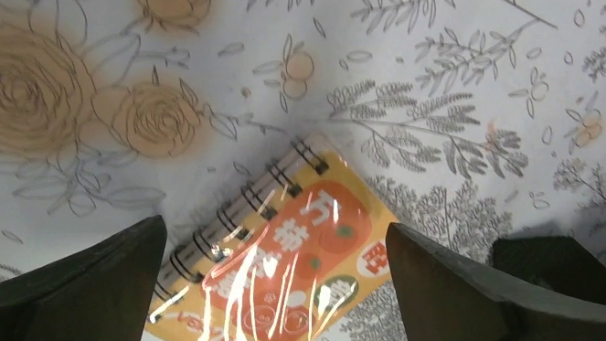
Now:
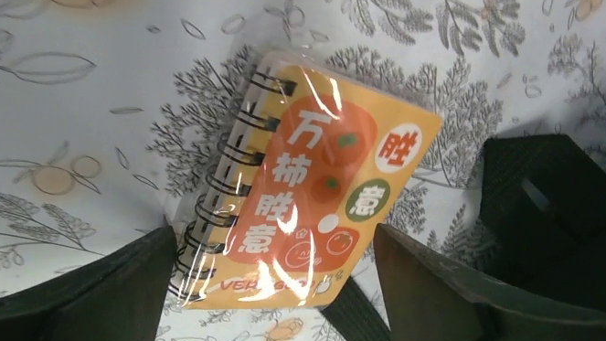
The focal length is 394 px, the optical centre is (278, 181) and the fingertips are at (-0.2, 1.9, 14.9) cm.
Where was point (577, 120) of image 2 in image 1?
[590, 226]
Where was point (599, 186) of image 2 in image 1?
[605, 281]
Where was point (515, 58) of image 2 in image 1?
[520, 178]
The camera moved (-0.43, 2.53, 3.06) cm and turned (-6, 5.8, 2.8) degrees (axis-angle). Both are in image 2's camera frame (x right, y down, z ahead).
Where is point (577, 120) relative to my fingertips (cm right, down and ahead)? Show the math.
Match in image 1: (590, 226)
Lens distortion: small
Without the rotation = (590, 226) rotated by (6, -5.8, -2.8) degrees = (529, 170)
Shift in y = 170 − 120 = 50 px
Pixels from centre = 170 − 181 = -11 px
Depth = (focal length × move down − pixels from centre × move ahead) ÷ shift = (394 × 2.53 − (-11) × 3.06) ÷ 50 = (996.82 − (-33.66)) ÷ 50 = 1030.48 ÷ 50 = 20.6 cm
Right of the camera ≈ 15.9 cm
Down from the camera ≈ -3.3 cm
From the fingertips = (right, down, depth) − fingertips = (15.9, -3.3, 20.6) − (-0.2, 1.9, 14.9) = (16.1, -5.2, 5.7) cm
Between the fingers? no
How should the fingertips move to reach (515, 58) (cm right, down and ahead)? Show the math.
Match in image 1: (520, 178)
Lens distortion: small
Without the rotation = (520, 178) rotated by (6, -5.8, -2.8) degrees = (468, 127)
Shift in y = 127 − 58 = 69 px
Pixels from centre = 127 − 181 = -54 px
Depth = (focal length × move down − pixels from centre × move ahead) ÷ shift = (394 × 2.53 − (-54) × 3.06) ÷ 69 = (996.82 − (-165.24)) ÷ 69 = 1162.06 ÷ 69 = 16.8 cm
Right of the camera = (x − centre x) × depth ÷ focal length = (515 − 278) × 16.8 ÷ 394 = 10.1 cm
Down from the camera = (y − centre y) × depth ÷ focal length = (58 − 181) × 16.8 ÷ 394 = -5.2 cm
From the fingertips = (right, down, depth) − fingertips = (10.1, -5.2, 16.8) − (-0.2, 1.9, 14.9) = (10.3, -7.1, 1.9) cm
Between the fingers? no
